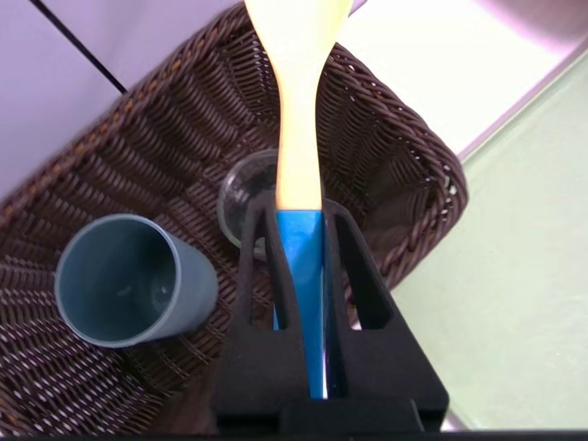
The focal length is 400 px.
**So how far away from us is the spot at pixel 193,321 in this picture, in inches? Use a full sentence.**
The spot at pixel 193,321 has a depth from the camera of 10.9 inches.

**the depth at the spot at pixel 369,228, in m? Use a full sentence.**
The estimated depth of the spot at pixel 369,228 from the camera is 0.302 metres.

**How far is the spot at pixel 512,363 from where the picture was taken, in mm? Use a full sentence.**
The spot at pixel 512,363 has a depth from the camera of 288 millimetres.

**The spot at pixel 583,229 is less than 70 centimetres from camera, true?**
yes

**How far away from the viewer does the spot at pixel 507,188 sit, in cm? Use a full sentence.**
In camera coordinates, the spot at pixel 507,188 has a depth of 31.6 centimetres.

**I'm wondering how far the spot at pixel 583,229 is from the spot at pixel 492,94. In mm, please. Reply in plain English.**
Straight-line distance, the spot at pixel 492,94 to the spot at pixel 583,229: 127 millimetres.

